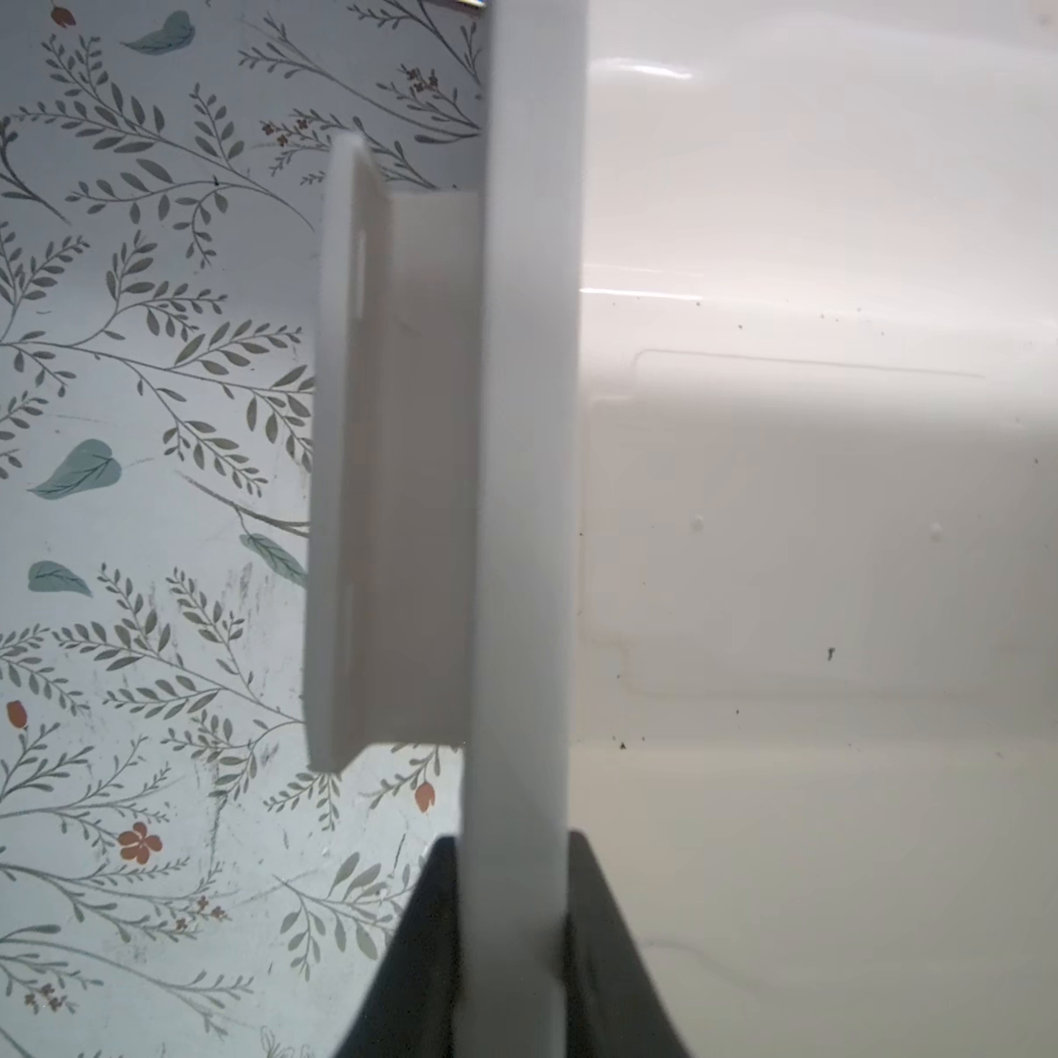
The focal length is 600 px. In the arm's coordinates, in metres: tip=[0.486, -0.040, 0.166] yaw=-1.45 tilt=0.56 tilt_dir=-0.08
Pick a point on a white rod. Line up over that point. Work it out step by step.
White rod: pixel (509, 1019)
Spot straight below the gripper: (502, 873)
Gap right in the image ≈ -0.002 m
Gap up in the image ≈ -0.006 m
Image right, in the arm's axes = (cos(yaw), sin(yaw)) = (cos(-1.45), sin(-1.45)) = (0.121, -0.993)
Image up, in the arm's axes = (-sin(yaw), cos(yaw)) = (0.993, 0.121)
Move = gap right * image right + gap up * image up = -0.002 * (0.121, -0.993) + (-0.006) * (0.993, 0.121) = (-0.006, 0.001) m
Target = tip + move = (0.486, -0.040) + (-0.006, 0.001) = (0.480, -0.039) m
Distance to move = sqrt((-0.006)^2 + 0.001^2) = 0.006 m
Lined up already (within 0.02 m)? 0.006 < 0.02, so yes
